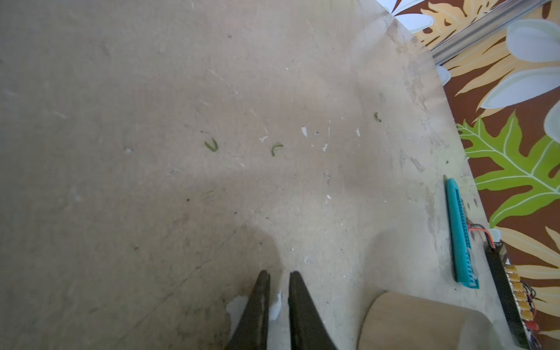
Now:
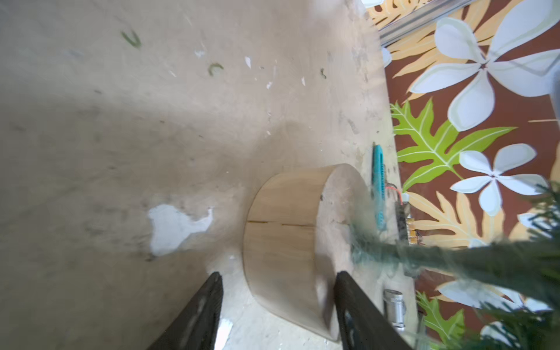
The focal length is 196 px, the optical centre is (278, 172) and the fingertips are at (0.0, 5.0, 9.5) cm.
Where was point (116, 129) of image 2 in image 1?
[200, 230]
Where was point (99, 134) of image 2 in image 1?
[188, 238]
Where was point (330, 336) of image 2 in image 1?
out of view
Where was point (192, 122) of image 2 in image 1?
[260, 205]
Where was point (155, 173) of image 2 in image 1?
[231, 264]
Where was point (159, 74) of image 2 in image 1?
[232, 168]
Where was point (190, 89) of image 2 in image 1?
[257, 174]
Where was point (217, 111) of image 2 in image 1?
[280, 188]
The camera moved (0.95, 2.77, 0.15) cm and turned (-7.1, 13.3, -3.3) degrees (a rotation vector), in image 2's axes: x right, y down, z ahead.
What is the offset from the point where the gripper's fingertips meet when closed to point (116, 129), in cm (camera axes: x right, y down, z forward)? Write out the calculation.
Same point in image 1: (200, 230)
Lens distortion: small, but non-square pixels can throw off triangulation
Depth ≈ 8.0 cm
Right of the camera = (x − centre x) × depth ÷ focal length = (116 − 278) × 8.0 ÷ 196 = -6.6 cm
Down from the camera = (y − centre y) × depth ÷ focal length = (129 − 172) × 8.0 ÷ 196 = -1.8 cm
From the fingertips = (right, down, depth) − fingertips = (-6.6, -1.8, 8.0) − (0.0, 5.0, 9.5) = (-6.6, -6.8, -1.5) cm
Between the fingers? no
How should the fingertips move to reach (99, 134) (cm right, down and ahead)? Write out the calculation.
Same point in image 1: (188, 238)
Lens distortion: small, but non-square pixels can throw off triangulation
Depth ≈ 7.5 cm
Right of the camera = (x − centre x) × depth ÷ focal length = (99 − 278) × 7.5 ÷ 196 = -6.8 cm
Down from the camera = (y − centre y) × depth ÷ focal length = (134 − 172) × 7.5 ÷ 196 = -1.5 cm
From the fingertips = (right, down, depth) − fingertips = (-6.8, -1.5, 7.5) − (0.0, 5.0, 9.5) = (-6.8, -6.5, -2.0) cm
Between the fingers? no
